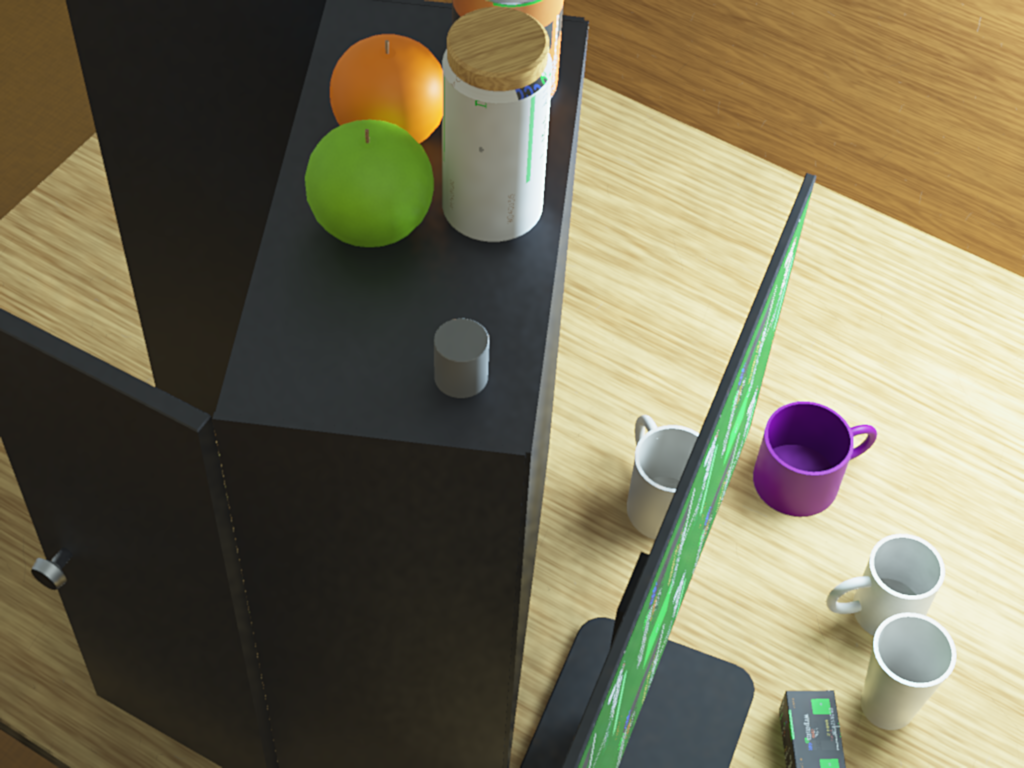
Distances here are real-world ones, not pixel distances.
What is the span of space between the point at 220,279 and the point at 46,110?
165.7 cm

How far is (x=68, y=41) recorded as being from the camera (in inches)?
122.42

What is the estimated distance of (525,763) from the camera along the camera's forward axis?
1.48 metres

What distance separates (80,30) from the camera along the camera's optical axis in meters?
1.26

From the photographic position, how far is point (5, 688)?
4.978 feet

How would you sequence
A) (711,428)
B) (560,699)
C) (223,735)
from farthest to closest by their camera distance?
(560,699), (223,735), (711,428)

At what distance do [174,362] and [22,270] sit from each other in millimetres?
308

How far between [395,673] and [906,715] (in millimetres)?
495

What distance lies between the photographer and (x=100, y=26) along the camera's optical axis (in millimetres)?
1254

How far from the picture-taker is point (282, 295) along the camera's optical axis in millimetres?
1075

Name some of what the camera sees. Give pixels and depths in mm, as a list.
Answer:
- cylinder (461,358): 1004 mm
- jar (495,123): 1012 mm

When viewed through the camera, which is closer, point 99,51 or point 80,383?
point 80,383

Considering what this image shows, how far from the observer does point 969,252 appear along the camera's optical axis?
1859 mm

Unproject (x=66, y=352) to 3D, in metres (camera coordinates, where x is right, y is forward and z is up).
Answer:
(-0.274, 1.043, 0.019)

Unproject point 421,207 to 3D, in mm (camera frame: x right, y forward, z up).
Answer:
(-57, 1068, 111)

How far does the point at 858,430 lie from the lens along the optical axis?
64.29 inches

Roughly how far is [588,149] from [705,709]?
2.298 ft

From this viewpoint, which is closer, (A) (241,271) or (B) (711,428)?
(B) (711,428)
